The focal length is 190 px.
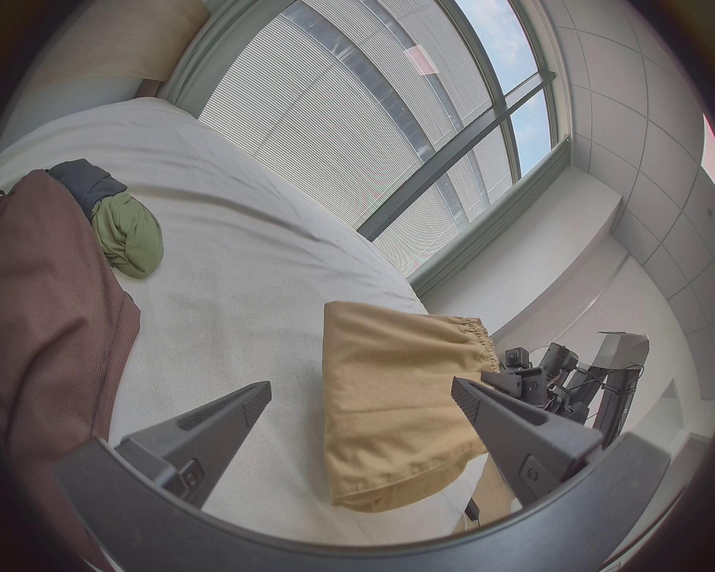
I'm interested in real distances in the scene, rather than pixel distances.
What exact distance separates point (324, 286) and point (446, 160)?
1374 millimetres

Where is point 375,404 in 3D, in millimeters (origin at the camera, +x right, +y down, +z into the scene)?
(18, 116, 170)

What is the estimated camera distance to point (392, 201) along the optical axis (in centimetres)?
139.4

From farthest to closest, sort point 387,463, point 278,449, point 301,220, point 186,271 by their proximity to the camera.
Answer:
1. point 301,220
2. point 186,271
3. point 278,449
4. point 387,463

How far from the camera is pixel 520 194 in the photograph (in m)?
1.477

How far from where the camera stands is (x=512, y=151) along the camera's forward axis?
4.339ft

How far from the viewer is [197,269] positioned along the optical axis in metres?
0.241

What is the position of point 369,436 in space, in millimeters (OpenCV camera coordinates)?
(11, 135, 147)

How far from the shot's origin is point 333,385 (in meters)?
0.194

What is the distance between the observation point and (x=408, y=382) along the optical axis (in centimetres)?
18.9

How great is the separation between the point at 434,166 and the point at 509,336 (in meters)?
2.039

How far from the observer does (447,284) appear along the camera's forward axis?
6.612ft

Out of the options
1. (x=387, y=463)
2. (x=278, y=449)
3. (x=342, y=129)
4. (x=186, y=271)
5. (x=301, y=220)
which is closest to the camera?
(x=387, y=463)

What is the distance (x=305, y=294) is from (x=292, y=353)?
15.5cm

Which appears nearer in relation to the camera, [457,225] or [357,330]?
[357,330]

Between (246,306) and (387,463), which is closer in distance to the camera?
(387,463)

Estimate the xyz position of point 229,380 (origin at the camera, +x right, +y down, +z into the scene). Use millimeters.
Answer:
(-153, 111, 189)

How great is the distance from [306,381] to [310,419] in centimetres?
5.8

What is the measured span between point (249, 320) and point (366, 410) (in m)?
0.211

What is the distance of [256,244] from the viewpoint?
38.8 centimetres

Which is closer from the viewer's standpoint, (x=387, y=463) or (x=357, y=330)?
(x=387, y=463)

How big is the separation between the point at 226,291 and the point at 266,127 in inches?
41.66

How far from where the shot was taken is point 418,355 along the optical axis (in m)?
0.208
